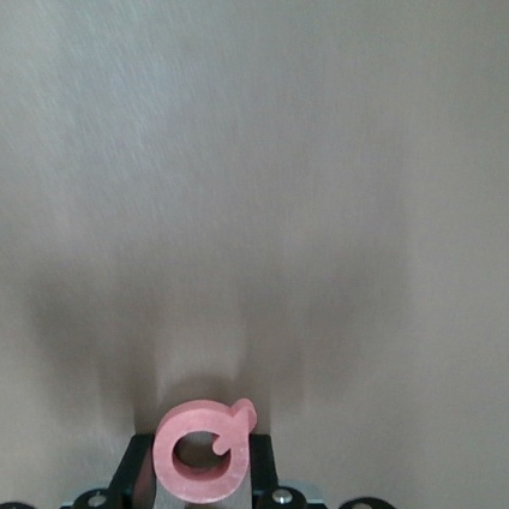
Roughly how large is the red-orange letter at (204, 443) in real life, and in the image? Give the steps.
Physical size ~ 3.2 cm
Endpoints: (204, 400), (204, 503)
Size in the image = 503 - 400 = 103 px
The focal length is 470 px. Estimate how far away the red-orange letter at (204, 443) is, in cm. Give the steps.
Distance from the camera = focal length * physical size / size in the image = 470 * 3.2 / 103 = 14.6 cm
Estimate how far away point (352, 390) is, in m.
0.165
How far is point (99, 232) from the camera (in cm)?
15.2
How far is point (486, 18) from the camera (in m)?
0.152
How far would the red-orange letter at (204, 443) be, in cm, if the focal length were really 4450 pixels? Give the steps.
Distance from the camera = focal length * physical size / size in the image = 4450 * 3.2 / 103 = 138.3 cm
